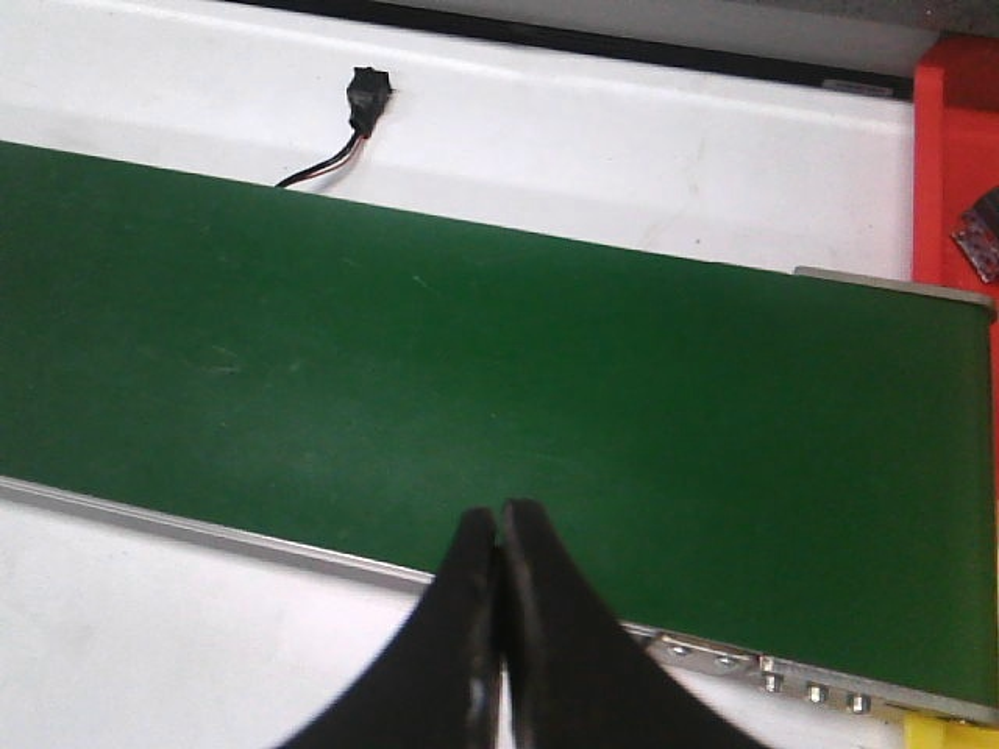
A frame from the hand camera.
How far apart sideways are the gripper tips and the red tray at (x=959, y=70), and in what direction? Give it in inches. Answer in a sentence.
The arm's lateral step to align the jaws with the red tray at (x=959, y=70) is 9.4 in to the right.
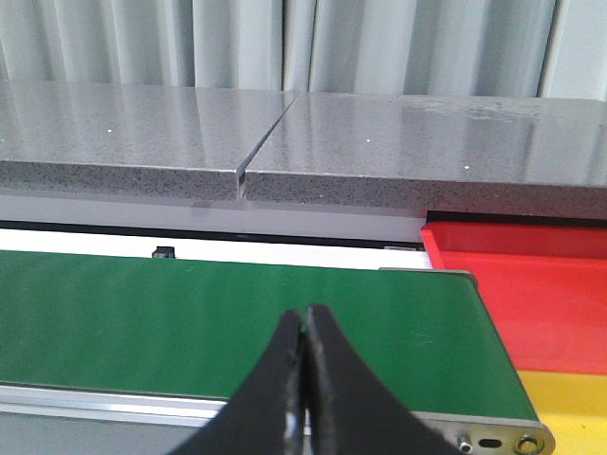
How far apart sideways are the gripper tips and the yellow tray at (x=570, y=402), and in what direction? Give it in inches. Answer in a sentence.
The arm's lateral step to align the jaws with the yellow tray at (x=570, y=402) is 7.4 in to the right.
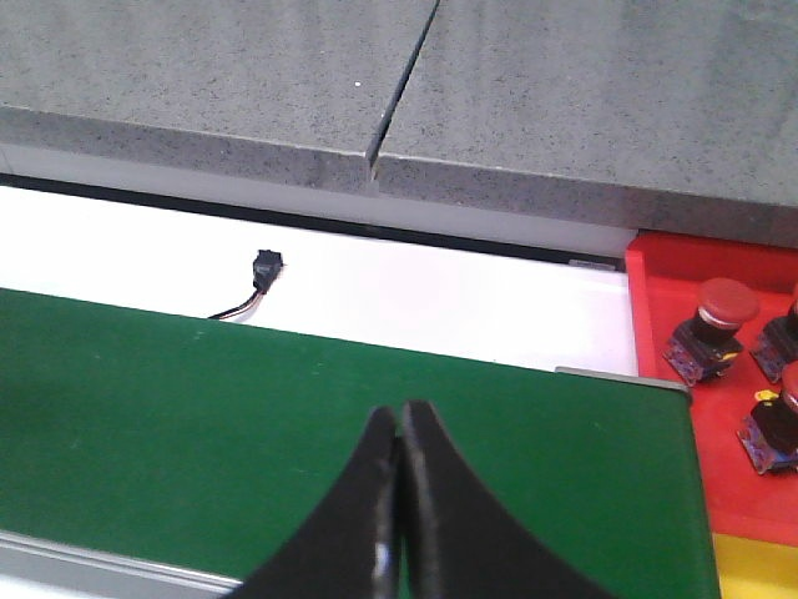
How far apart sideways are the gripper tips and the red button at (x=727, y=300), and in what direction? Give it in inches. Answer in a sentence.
The arm's lateral step to align the jaws with the red button at (x=727, y=300) is 8.2 in to the right.
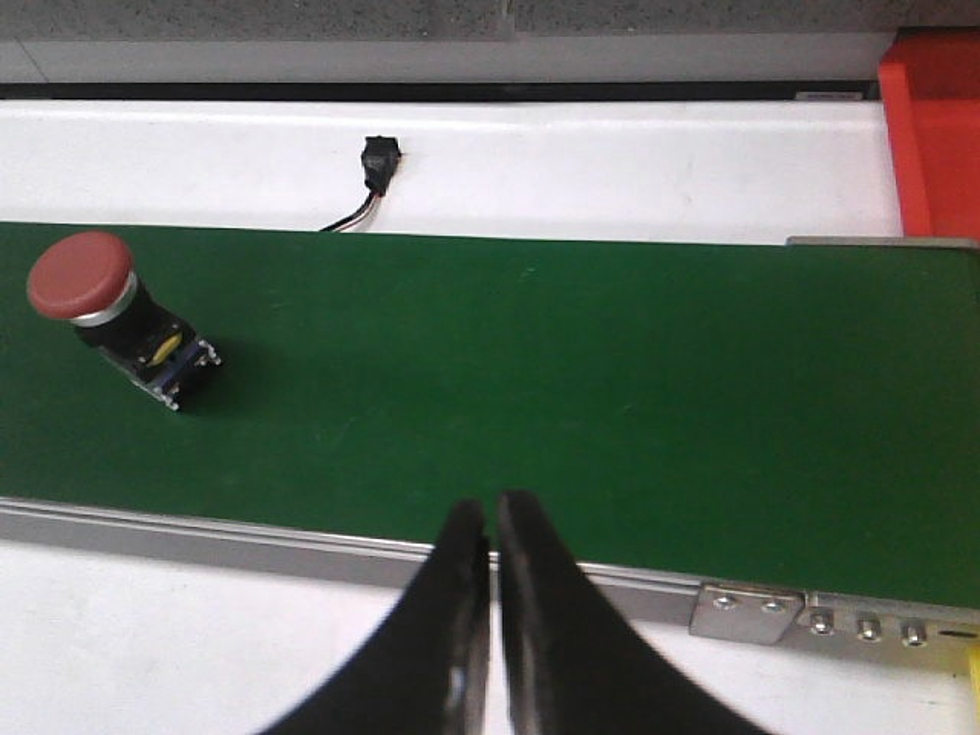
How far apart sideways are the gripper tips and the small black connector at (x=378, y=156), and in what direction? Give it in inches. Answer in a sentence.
The arm's lateral step to align the jaws with the small black connector at (x=378, y=156) is 2.9 in to the left.
